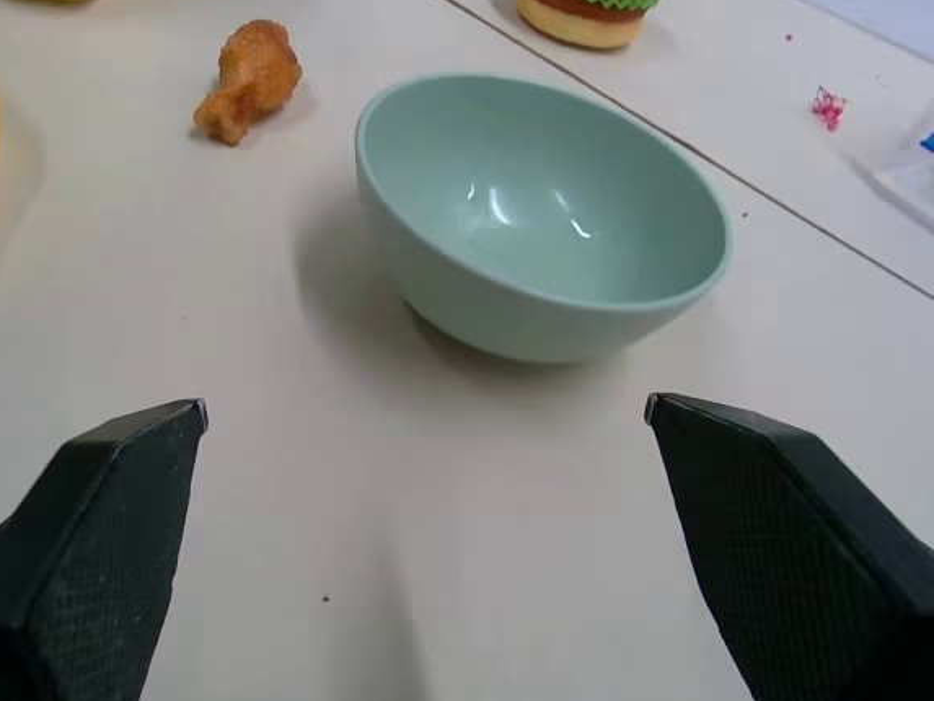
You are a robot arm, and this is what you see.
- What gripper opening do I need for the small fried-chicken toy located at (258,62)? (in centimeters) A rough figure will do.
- about 3 cm
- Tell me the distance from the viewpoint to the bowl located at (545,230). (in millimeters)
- about 274 mm
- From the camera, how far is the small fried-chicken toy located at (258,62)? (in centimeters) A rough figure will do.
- about 29 cm
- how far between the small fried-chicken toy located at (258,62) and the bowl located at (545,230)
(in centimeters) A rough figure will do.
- about 15 cm
